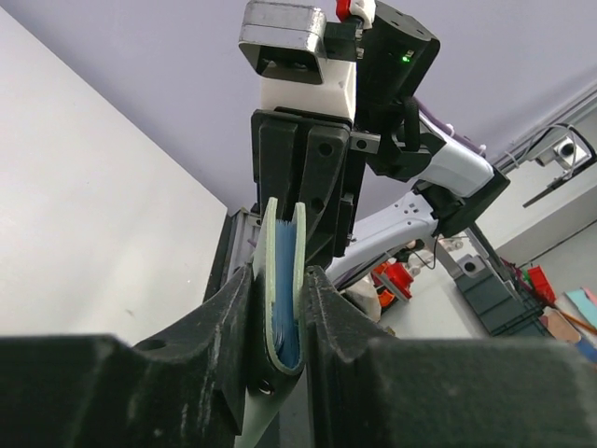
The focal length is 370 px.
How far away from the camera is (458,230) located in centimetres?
53.3

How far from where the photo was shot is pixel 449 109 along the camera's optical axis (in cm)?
72.3

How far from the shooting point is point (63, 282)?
367 mm

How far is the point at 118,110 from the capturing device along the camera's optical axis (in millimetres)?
693

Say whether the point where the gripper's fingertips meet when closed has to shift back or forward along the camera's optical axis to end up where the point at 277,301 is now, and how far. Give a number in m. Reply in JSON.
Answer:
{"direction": "back", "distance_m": 0.026}

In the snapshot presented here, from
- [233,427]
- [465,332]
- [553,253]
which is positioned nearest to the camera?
[233,427]

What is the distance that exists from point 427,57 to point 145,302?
39.1 cm

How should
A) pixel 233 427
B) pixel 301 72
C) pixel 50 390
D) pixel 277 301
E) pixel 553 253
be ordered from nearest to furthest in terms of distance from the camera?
1. pixel 50 390
2. pixel 233 427
3. pixel 277 301
4. pixel 301 72
5. pixel 553 253

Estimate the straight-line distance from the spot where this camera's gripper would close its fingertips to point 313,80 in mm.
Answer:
117

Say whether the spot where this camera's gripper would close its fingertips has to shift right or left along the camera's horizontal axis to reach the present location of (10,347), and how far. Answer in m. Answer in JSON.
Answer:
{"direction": "left", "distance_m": 0.020}

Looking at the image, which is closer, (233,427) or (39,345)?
(39,345)

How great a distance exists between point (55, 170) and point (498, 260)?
725 mm

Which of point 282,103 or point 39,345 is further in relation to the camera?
point 282,103

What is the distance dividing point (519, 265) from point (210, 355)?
328.8 centimetres

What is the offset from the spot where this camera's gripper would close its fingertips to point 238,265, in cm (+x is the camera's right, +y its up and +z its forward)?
(-10.5, -4.7, 50.0)

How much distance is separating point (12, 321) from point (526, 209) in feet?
10.07

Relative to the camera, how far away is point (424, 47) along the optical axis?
0.25 metres

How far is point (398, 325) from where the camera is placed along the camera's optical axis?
2.94 m

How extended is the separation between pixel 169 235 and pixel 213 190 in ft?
0.82

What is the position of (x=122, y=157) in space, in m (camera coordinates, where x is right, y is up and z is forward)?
(-0.288, 0.115, 0.586)

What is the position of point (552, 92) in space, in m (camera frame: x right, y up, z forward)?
(0.502, 0.271, 0.720)

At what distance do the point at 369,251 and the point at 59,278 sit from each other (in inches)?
15.06

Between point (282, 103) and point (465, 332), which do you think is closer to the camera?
point (282, 103)

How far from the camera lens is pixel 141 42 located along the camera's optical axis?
0.64m

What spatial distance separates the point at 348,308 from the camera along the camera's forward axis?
96 mm

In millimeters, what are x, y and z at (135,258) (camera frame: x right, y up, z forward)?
(-213, -38, 469)

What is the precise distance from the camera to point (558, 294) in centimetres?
248.7
